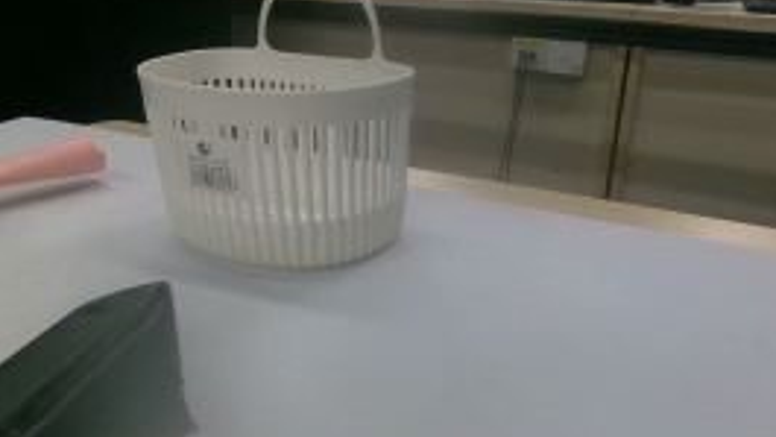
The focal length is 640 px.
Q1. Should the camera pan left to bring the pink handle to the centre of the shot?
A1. yes

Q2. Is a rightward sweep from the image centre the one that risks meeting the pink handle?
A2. no

